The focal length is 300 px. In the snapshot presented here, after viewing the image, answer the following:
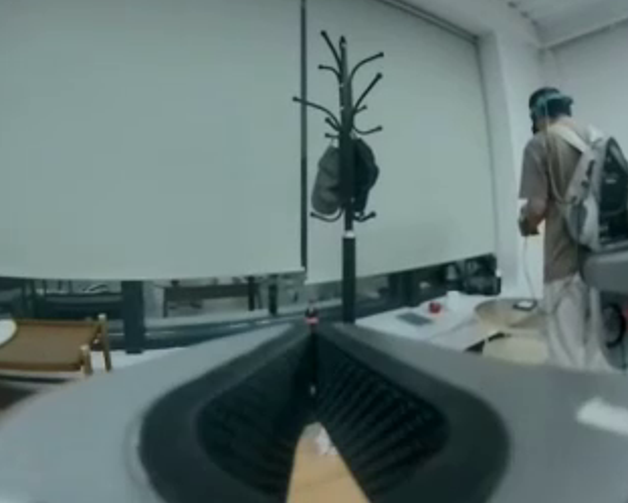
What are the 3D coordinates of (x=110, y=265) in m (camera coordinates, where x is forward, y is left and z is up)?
(1.150, 0.847, -0.097)

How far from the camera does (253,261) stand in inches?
56.60

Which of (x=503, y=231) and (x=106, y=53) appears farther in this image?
(x=503, y=231)

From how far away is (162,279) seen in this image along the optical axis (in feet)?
4.18

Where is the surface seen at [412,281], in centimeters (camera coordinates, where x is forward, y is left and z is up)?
(197.1, -63.5, -20.9)

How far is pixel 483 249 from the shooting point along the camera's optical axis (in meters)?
2.25

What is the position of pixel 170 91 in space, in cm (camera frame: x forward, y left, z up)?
(113.1, 64.5, 68.3)

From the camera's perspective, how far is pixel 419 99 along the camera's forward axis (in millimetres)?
1785

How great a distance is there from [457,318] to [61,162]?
223.0 centimetres

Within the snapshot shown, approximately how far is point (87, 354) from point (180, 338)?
30.03 inches

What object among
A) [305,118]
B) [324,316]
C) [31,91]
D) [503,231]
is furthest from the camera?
[503,231]

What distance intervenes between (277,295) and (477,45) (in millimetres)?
2574

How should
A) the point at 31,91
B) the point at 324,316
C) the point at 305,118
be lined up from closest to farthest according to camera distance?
the point at 31,91 → the point at 305,118 → the point at 324,316

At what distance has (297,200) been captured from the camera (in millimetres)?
1496

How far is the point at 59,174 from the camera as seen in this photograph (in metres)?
0.99

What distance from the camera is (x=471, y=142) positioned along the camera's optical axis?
6.808ft

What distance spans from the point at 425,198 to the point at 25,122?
217.4 centimetres

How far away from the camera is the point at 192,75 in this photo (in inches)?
45.67

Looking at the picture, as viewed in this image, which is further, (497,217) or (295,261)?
(497,217)

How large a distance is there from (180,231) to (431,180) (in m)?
1.54

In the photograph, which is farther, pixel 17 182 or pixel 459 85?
pixel 459 85

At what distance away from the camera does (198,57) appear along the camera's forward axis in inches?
45.38

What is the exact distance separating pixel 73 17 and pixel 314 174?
1.41m
